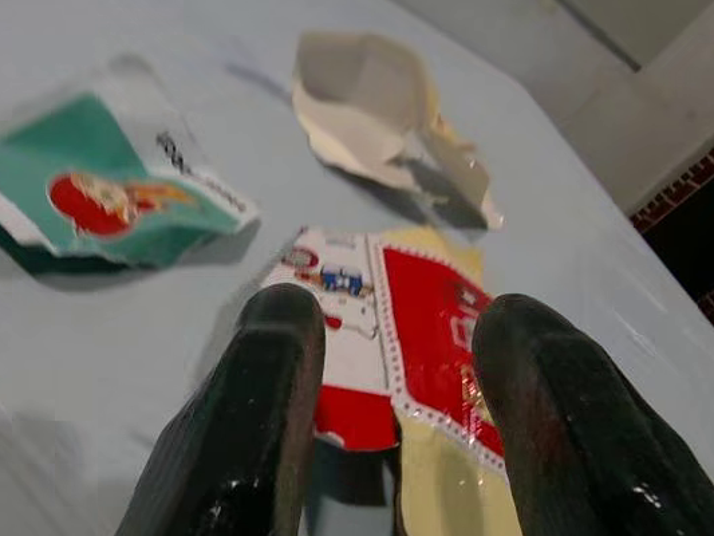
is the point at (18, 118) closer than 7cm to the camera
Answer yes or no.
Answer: no
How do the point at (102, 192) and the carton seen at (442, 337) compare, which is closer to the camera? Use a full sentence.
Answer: Comparing how far the point at (102, 192) and the carton seen at (442, 337) are from the camera, the nearer is the point at (102, 192).
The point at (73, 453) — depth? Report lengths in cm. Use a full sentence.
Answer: In camera coordinates, the point at (73, 453) has a depth of 10.9cm.
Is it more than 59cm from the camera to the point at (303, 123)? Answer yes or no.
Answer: no
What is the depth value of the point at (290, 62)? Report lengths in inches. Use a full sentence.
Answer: Relative to the camera, the point at (290, 62) sits at a depth of 12.9in.
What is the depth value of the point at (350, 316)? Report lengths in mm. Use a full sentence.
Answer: The distance from the camera to the point at (350, 316) is 165mm.
